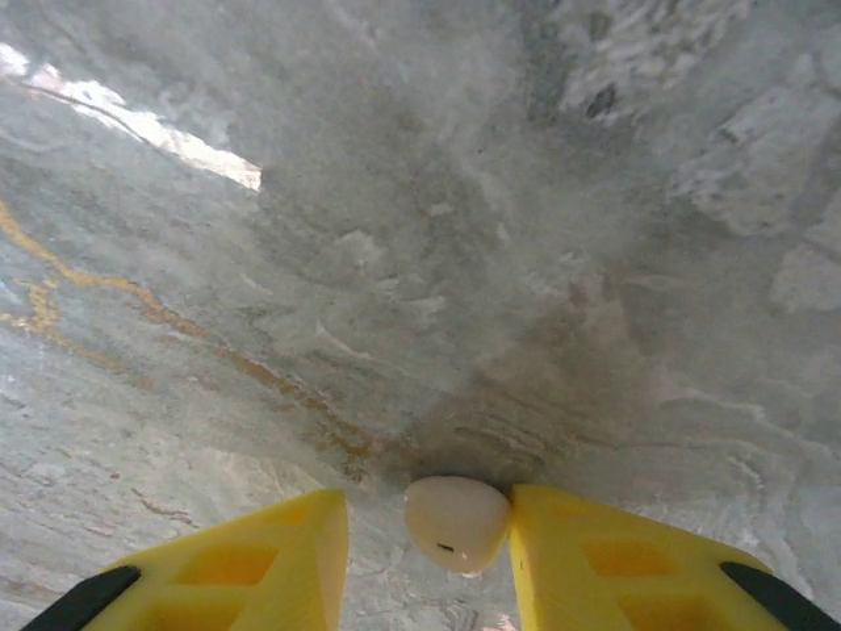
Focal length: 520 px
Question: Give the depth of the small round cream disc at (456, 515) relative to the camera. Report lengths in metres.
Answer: About 0.084 meters

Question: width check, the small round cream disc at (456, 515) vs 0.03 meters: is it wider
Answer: No

